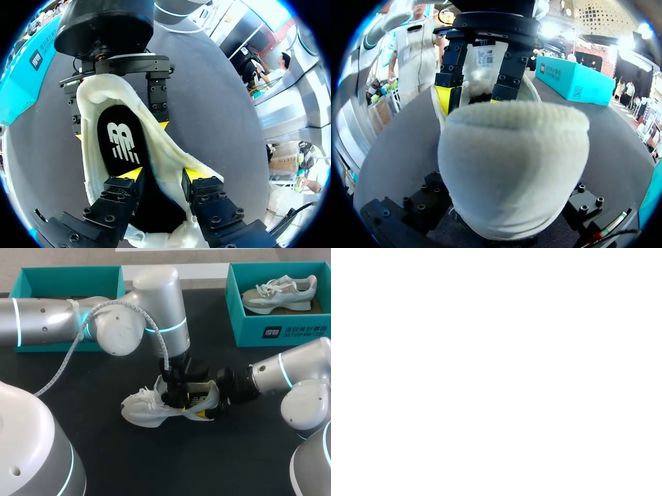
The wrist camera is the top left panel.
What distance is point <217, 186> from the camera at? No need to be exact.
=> 0.07 m
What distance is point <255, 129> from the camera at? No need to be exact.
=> 0.25 m
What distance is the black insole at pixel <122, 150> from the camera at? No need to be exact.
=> 0.13 m
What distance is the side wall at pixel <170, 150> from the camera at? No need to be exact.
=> 0.10 m
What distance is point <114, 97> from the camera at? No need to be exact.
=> 0.08 m
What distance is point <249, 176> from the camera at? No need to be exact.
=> 0.20 m
